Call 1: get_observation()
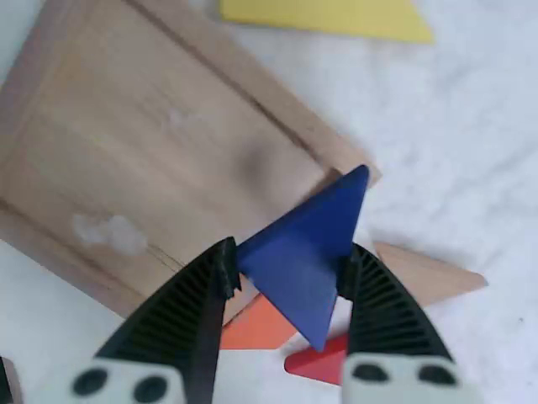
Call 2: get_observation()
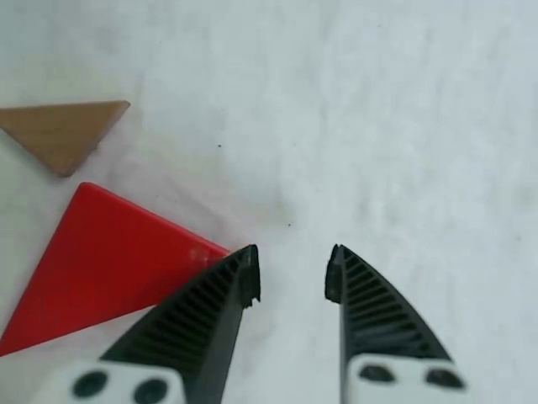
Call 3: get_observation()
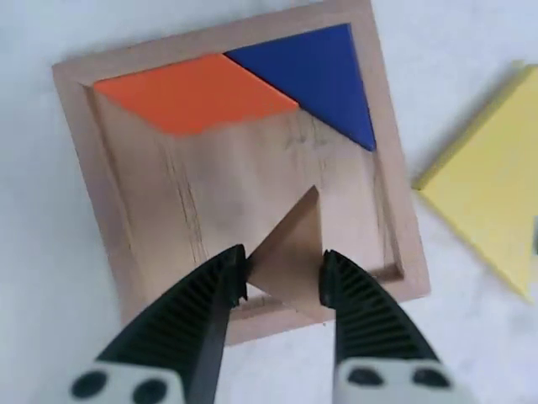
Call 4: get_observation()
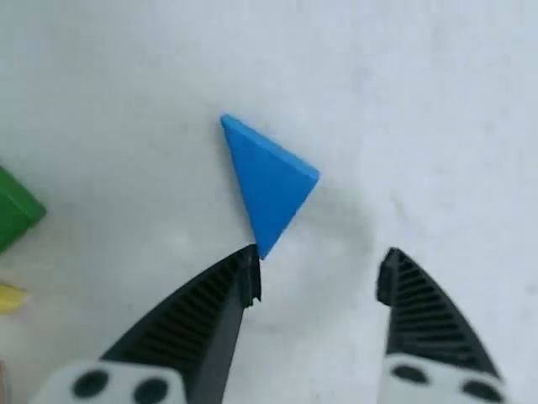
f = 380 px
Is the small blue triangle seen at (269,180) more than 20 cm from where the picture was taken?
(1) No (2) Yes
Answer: 1
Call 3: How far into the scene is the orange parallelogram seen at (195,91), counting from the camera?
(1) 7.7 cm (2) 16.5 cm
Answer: 2
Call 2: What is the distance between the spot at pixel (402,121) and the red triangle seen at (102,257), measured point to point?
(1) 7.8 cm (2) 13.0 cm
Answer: 2
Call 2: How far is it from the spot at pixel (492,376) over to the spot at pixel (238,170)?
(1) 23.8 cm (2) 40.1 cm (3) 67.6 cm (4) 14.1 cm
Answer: 4
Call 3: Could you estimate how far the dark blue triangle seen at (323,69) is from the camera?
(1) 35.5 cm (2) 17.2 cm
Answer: 2
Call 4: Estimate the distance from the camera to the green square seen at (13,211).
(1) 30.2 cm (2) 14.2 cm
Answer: 2
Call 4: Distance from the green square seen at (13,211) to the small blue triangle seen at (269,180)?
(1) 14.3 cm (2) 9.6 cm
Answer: 2
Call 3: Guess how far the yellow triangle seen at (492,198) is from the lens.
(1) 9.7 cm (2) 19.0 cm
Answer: 2
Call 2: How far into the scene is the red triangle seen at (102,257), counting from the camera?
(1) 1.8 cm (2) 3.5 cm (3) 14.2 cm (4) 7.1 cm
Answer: 3
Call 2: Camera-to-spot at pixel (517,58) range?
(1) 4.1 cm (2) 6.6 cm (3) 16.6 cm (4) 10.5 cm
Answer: 3
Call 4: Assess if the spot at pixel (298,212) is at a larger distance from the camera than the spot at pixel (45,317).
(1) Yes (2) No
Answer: 2
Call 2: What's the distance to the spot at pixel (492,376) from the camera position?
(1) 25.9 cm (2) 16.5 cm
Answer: 2
